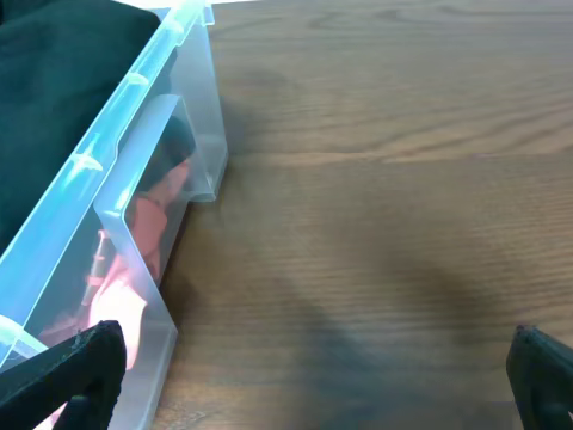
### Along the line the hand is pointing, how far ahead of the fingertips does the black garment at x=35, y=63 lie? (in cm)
About 11.7 centimeters.

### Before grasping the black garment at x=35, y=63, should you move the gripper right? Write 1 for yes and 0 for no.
0

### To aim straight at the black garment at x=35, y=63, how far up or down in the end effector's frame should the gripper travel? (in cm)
Up by 6.0 centimeters.

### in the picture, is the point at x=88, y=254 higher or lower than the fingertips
Higher.

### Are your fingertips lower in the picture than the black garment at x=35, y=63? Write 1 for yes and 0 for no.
1.

